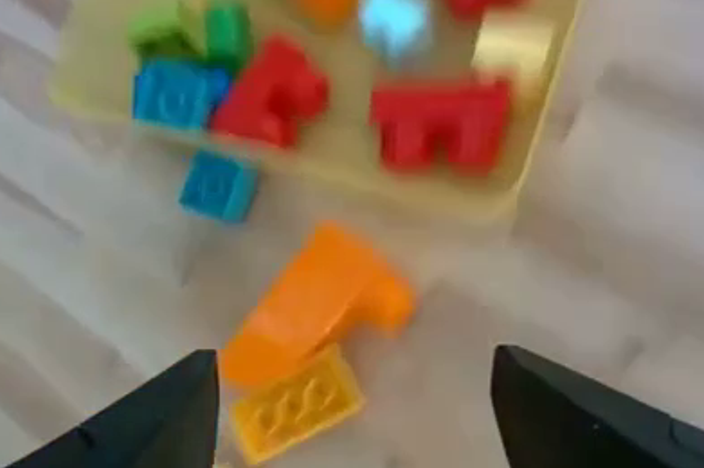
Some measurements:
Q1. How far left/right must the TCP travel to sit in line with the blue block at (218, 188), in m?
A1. Should be 0.062 metres to the left.

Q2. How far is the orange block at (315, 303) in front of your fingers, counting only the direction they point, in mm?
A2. 165 millimetres along the approach axis.

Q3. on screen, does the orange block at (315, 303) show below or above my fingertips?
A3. In the camera image, the orange block at (315, 303) is above the fingertips.

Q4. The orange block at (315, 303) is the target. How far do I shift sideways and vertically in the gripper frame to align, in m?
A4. To line the gripper up with the orange block at (315, 303) in its own frame, it should move 0.010 metres to the left and 0.052 metres down.

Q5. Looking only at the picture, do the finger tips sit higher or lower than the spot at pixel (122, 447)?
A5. In the picture, the finger tips appear higher than the spot at pixel (122, 447).

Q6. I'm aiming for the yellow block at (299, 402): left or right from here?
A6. I'm going with left.

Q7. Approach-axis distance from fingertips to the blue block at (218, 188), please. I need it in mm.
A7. Roughly 224 millimetres ahead of the tips.

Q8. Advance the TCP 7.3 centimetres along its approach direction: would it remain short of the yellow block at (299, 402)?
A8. yes

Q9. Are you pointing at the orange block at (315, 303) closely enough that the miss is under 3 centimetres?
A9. no

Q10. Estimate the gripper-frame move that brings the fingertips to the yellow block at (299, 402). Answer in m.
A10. It's 0.017 metres to the left, 0.099 metres down and 0.152 metres forward in the gripper's frame.

